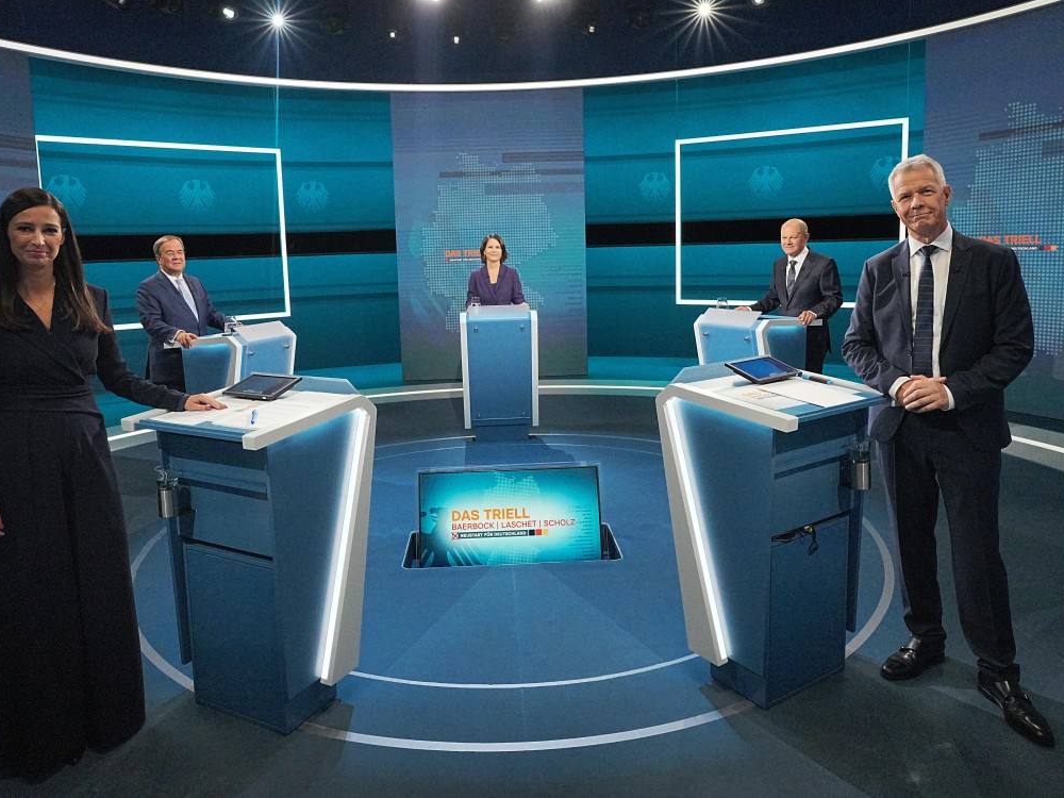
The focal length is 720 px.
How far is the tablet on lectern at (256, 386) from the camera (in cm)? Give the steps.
Opposite edges: (222, 393), (301, 378)
Real size ≈ 28.0 cm
Size in the image = √((301 - 222)² + (393 - 378)²) = 80 px
Depth = focal length × real size / size in the image = 720 × 28.0 / 80 = 252.0 cm
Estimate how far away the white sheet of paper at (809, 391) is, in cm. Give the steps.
Opposite edges: (770, 383), (855, 401)
Real size ≈ 28.2 cm
Size in the image = √((855 - 770)² + (401 - 383)²) = 87 px
Depth = focal length × real size / size in the image = 720 × 28.2 / 87 = 233.4 cm
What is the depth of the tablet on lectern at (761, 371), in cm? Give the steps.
Opposite edges: (724, 363), (798, 371)
Real size ≈ 26.4 cm
Size in the image = √((798 - 724)² + (371 - 363)²) = 74 px
Depth = focal length × real size / size in the image = 720 × 26.4 / 74 = 256.9 cm
